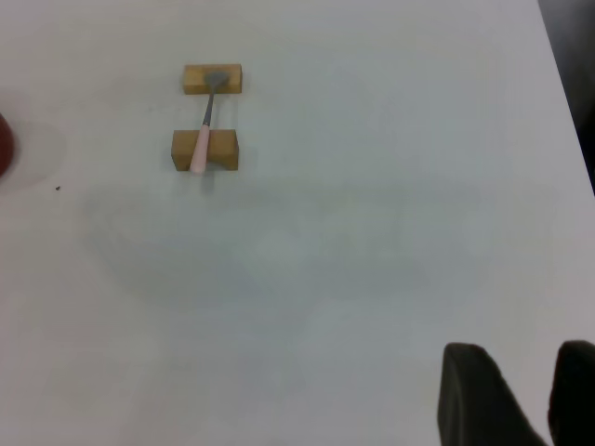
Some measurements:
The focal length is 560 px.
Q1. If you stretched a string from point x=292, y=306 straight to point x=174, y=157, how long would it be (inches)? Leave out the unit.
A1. 7.2

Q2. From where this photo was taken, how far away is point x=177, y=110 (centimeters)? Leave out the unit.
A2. 59.6

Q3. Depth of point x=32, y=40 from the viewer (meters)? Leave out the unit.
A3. 0.648

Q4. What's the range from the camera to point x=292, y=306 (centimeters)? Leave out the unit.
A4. 48.7

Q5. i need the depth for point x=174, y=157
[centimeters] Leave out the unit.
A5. 54.1

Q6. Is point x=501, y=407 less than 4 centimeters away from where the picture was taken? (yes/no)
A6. No

